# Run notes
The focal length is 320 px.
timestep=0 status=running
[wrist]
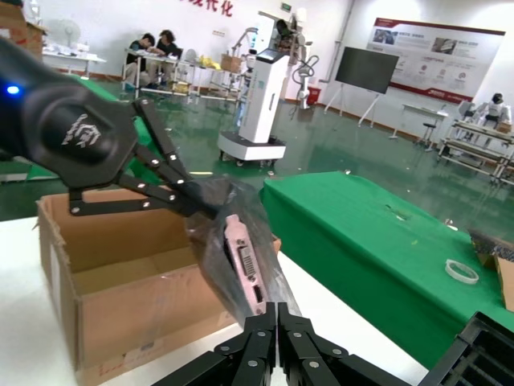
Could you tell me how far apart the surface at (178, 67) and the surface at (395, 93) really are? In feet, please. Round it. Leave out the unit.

15

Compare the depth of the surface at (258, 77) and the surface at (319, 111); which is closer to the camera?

surface at (258, 77)

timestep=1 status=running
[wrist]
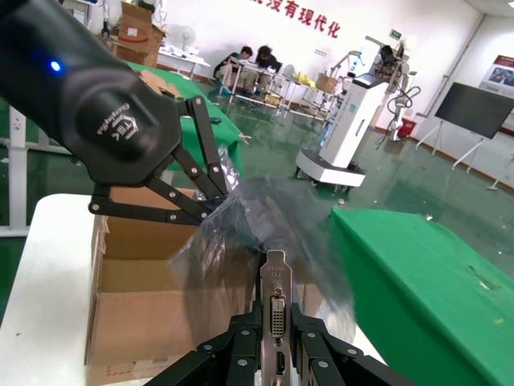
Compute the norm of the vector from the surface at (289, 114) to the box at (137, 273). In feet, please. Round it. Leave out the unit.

18

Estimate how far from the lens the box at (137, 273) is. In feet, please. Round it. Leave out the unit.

2

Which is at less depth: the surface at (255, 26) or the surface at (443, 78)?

surface at (255, 26)

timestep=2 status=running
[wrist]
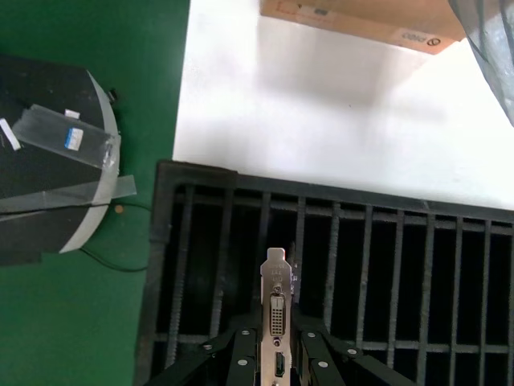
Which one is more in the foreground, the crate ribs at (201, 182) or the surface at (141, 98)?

crate ribs at (201, 182)

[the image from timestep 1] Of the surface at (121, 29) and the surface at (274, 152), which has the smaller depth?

surface at (121, 29)

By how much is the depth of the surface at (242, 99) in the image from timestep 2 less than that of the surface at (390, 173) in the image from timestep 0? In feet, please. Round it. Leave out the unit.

13

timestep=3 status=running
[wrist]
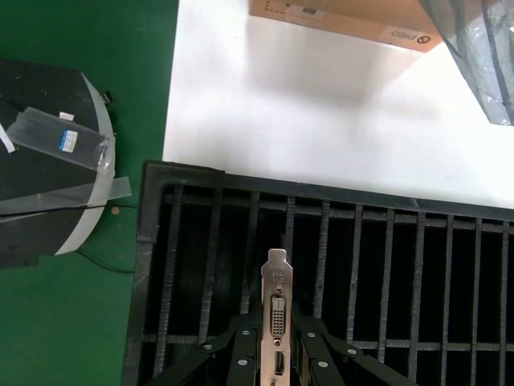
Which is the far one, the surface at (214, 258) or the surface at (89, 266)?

surface at (89, 266)

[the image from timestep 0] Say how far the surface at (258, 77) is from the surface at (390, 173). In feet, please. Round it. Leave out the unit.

8

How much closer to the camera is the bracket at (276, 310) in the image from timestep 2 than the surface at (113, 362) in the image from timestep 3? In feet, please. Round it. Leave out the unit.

3

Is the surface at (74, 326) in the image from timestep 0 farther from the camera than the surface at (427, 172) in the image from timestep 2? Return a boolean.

False

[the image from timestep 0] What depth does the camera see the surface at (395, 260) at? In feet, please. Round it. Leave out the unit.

3

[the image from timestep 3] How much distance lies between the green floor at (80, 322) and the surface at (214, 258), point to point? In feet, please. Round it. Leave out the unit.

3

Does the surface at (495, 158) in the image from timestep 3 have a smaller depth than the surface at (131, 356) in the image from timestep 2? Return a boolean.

True

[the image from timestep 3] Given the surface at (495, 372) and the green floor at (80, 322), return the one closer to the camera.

surface at (495, 372)

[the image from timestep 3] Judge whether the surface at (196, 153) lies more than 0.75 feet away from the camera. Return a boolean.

True

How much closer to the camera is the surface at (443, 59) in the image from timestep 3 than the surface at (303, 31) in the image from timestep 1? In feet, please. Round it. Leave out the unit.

16

